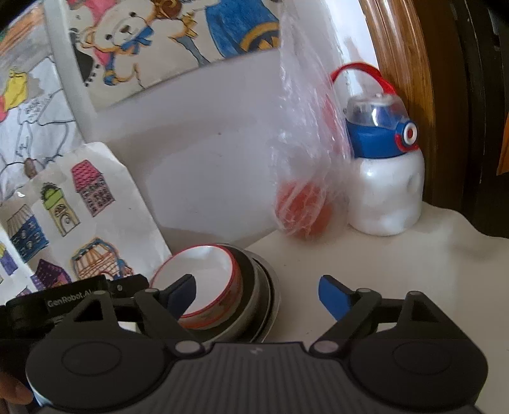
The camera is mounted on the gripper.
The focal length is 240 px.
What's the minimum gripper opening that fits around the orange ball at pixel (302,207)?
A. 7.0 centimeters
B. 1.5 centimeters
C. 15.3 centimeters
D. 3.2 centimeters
A
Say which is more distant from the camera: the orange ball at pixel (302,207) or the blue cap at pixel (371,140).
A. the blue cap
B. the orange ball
B
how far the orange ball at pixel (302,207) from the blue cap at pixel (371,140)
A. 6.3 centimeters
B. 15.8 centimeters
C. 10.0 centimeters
C
